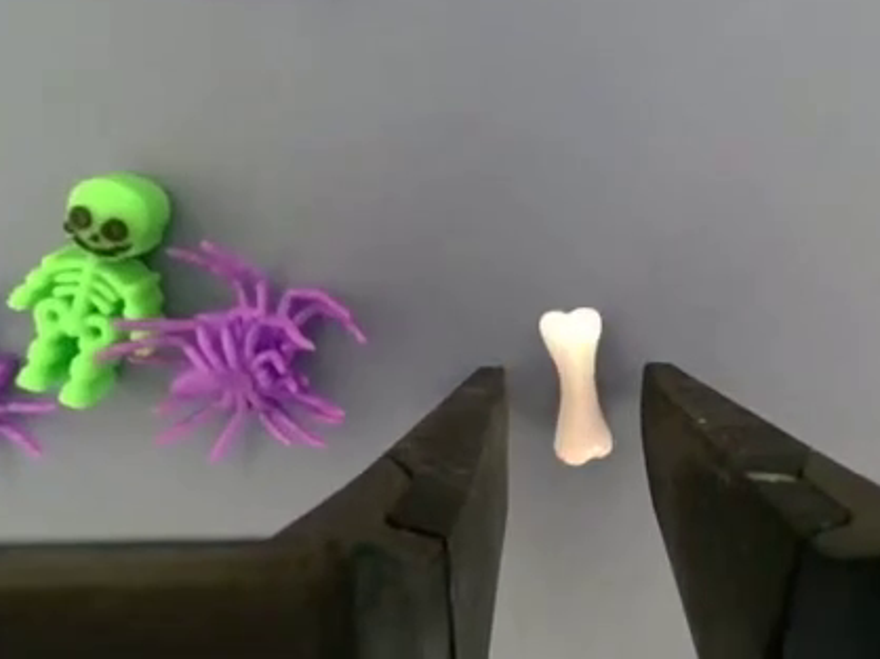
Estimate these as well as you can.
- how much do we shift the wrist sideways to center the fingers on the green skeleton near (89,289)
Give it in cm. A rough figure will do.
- left 7cm
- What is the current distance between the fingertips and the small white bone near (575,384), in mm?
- 3mm
